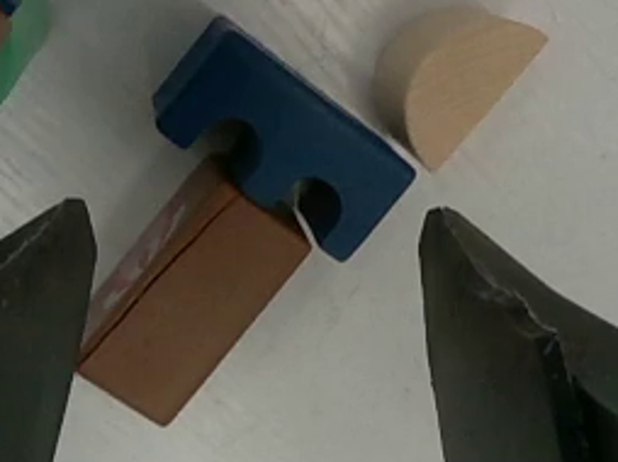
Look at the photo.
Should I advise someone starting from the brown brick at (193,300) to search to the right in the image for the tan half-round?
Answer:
yes
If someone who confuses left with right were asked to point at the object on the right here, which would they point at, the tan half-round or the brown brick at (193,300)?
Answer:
the brown brick
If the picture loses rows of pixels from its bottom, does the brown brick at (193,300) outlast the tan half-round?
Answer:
no
